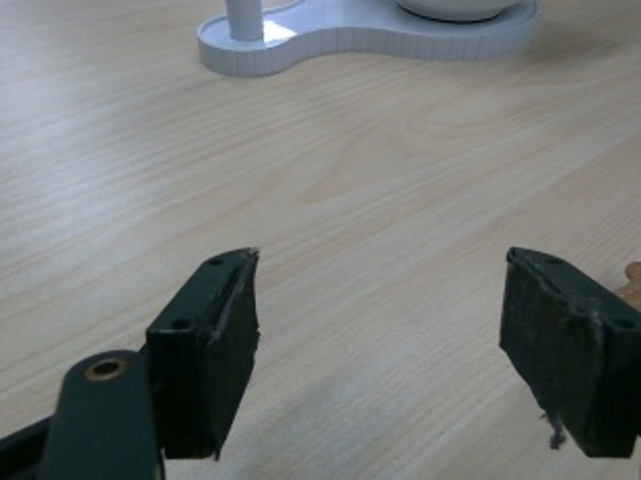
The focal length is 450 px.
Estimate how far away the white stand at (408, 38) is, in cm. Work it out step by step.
Actual span: about 21.7 cm
Edge pixels: (198, 38), (530, 38)
Span in the image = 530 - 198 = 332 px
Distance = focal length * actual span / span in the image = 450 * 21.7 / 332 = 29.4 cm
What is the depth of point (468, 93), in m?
0.255
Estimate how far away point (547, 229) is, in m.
0.182
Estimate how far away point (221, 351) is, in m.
0.074
